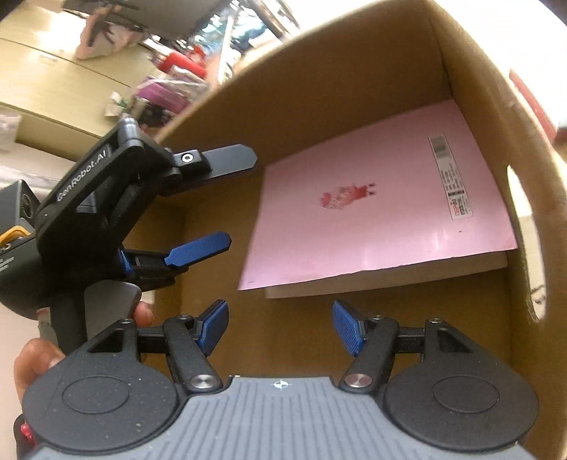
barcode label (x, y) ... 450,177
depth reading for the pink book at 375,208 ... 0.168 m
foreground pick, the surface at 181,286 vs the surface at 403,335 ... the surface at 403,335
